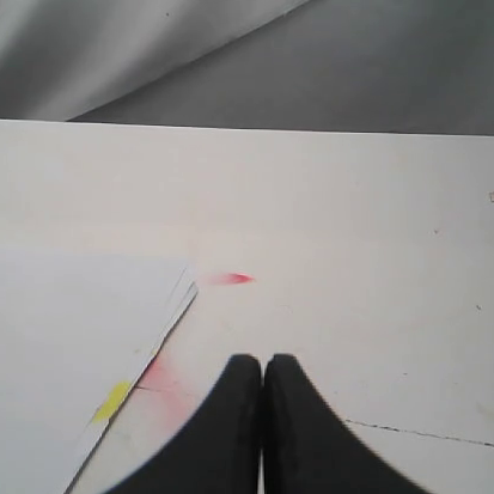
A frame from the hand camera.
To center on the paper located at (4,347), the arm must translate left.
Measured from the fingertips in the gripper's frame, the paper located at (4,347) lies 16.5 cm to the left, 11.7 cm down and 25.2 cm forward.
